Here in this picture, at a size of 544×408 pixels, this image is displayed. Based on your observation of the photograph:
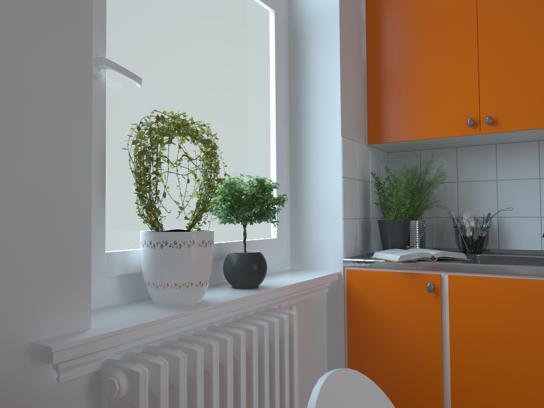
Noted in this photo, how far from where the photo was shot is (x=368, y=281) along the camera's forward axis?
204 centimetres

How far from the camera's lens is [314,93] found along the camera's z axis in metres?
2.20

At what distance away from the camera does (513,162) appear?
234 cm

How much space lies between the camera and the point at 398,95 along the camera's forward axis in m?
2.30

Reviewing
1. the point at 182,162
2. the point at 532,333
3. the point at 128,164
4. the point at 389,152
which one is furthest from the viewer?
the point at 389,152

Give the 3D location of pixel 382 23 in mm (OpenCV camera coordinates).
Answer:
(624, -878, 2353)

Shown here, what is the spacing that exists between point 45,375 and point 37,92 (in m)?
0.58

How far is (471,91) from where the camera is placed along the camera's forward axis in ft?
6.97

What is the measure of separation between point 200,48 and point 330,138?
29.7 inches

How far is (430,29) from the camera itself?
87.7 inches

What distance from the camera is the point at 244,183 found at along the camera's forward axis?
1.67 meters

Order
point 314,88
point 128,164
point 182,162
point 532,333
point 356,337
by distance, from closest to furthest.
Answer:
point 128,164 < point 182,162 < point 532,333 < point 356,337 < point 314,88

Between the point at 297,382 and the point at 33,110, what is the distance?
46.5 inches

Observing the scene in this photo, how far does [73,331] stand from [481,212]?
2093 millimetres

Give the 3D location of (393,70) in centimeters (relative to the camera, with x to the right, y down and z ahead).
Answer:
(67, -63, 232)

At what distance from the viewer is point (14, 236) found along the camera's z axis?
92cm

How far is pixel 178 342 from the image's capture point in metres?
1.21

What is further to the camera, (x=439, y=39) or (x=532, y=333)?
(x=439, y=39)

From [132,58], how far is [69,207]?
588 millimetres

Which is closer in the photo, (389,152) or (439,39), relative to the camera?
(439,39)

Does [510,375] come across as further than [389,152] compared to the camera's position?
No

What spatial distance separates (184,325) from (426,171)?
5.28 feet

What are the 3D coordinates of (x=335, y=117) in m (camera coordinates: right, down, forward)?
(0.35, -0.37, 2.14)
